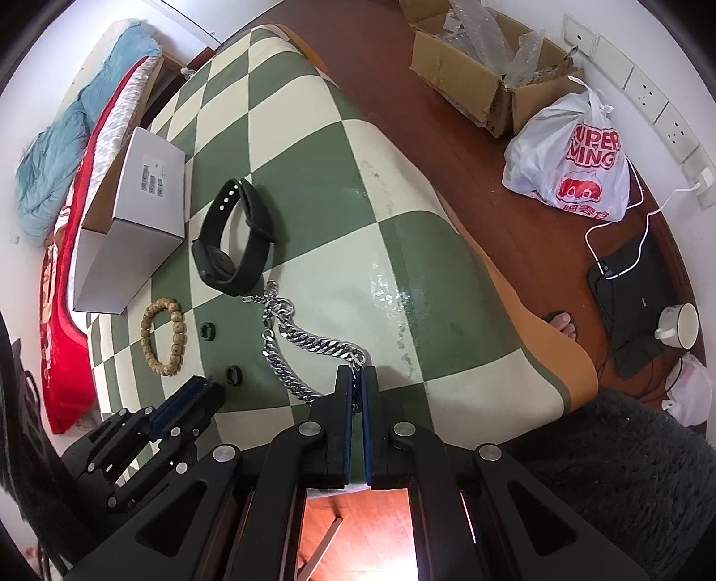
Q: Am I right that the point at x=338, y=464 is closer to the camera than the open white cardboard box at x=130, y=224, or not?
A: yes
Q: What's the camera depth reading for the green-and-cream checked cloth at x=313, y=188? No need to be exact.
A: about 15 centimetres
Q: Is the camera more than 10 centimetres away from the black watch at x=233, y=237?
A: yes
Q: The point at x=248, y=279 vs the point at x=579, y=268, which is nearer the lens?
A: the point at x=248, y=279
